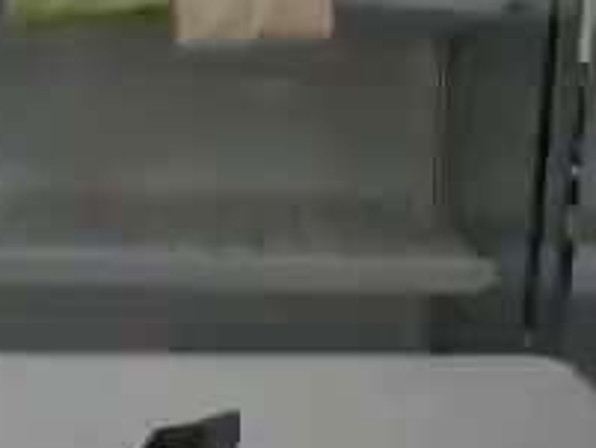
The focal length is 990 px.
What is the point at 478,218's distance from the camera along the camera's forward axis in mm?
1387

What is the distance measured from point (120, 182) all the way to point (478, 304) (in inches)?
23.89

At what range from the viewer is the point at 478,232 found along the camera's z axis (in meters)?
1.382

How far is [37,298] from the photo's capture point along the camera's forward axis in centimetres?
159.5

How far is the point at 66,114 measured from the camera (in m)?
1.580

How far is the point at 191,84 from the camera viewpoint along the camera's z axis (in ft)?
5.181

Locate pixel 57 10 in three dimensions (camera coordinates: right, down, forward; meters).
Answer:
(-0.273, -0.246, 1.173)

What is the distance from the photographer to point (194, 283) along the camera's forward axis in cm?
124.0

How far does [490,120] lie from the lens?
1.353 metres

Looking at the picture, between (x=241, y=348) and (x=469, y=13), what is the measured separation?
0.682m

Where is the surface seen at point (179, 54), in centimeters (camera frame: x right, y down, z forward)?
(-18.0, -26.4, 157.0)

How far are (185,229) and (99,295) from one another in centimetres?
27.8

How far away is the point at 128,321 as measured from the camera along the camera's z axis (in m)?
1.608

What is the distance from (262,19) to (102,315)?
62.1cm

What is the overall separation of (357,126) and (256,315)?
348mm

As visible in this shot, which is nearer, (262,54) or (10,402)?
(10,402)

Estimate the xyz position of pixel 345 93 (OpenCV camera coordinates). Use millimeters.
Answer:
(81, -210, 1593)

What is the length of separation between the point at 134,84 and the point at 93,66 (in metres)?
0.067

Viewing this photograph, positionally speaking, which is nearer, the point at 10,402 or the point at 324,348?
the point at 10,402

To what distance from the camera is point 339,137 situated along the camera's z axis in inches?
63.26
